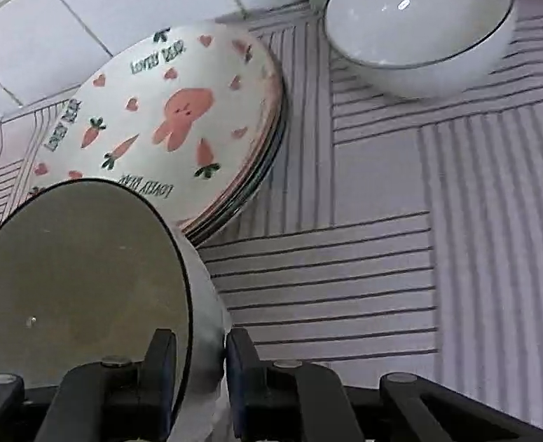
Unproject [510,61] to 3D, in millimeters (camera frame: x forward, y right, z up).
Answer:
(303, 158, 102)

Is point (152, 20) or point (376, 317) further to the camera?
point (152, 20)

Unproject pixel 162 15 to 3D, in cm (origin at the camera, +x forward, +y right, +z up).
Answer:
(46.1, -10.0, 19.5)

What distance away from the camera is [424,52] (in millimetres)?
321

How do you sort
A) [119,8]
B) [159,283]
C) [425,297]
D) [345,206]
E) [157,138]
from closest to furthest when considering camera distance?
1. [159,283]
2. [425,297]
3. [345,206]
4. [157,138]
5. [119,8]

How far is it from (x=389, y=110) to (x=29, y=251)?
0.776 ft

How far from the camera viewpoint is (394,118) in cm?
32.1

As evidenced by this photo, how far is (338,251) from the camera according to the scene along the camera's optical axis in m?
0.289

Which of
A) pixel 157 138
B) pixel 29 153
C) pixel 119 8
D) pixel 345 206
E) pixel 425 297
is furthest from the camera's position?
pixel 29 153

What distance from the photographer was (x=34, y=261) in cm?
18.1

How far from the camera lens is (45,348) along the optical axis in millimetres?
173

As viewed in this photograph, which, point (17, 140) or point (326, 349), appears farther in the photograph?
point (17, 140)

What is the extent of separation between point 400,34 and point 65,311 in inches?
10.47

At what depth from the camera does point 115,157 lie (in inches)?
14.79

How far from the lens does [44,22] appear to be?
46.4 cm

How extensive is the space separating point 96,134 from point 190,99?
86mm

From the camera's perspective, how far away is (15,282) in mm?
179

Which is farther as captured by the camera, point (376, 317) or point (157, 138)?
point (157, 138)

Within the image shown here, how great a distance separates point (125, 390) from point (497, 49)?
0.831 ft

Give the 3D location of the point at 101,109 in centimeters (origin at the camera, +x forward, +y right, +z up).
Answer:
(39.9, -13.6, 9.1)

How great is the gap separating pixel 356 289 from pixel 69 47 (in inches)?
15.71

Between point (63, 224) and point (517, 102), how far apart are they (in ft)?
0.855

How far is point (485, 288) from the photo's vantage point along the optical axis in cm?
24.4
